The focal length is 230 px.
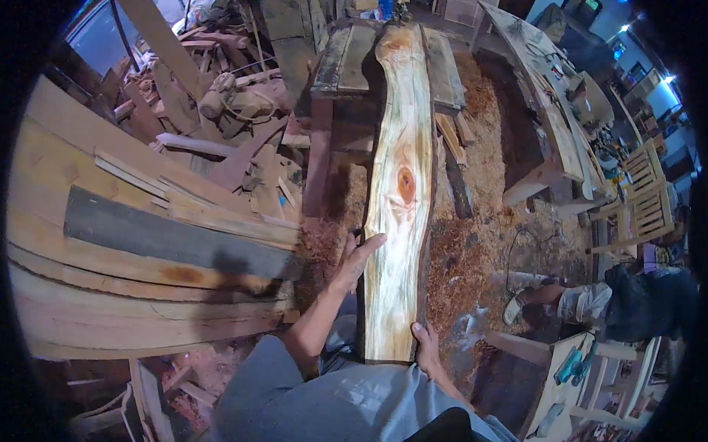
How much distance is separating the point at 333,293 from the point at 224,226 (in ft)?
2.284

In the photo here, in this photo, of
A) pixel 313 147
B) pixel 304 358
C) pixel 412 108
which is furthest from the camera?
pixel 313 147

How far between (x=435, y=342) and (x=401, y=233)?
260mm

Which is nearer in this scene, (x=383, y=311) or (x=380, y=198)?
(x=383, y=311)

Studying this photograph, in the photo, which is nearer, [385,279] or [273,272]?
[385,279]

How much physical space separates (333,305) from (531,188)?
77.90 inches

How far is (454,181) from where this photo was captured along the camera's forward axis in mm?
1509

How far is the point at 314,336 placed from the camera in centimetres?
39.1

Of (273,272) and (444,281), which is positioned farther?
(444,281)

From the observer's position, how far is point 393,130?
0.536m

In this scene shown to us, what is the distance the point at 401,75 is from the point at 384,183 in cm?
37.7

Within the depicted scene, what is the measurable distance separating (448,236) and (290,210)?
3.531 feet

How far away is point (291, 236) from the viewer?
140.9 centimetres

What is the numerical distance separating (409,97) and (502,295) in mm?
1527

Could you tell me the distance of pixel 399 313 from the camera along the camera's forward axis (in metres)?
0.444

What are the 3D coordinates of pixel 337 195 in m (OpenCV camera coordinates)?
(-0.115, -0.174, 1.547)

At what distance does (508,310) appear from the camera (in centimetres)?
130.8

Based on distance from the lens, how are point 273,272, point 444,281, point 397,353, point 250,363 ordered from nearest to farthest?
point 250,363 < point 397,353 < point 273,272 < point 444,281

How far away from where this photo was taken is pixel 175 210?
72.2 cm

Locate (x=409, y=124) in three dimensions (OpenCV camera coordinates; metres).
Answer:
(0.140, -0.248, 0.538)

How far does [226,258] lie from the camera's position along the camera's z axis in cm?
89.7

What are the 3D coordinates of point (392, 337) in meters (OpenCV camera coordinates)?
(0.081, 0.245, 0.432)

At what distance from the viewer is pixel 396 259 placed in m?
0.467
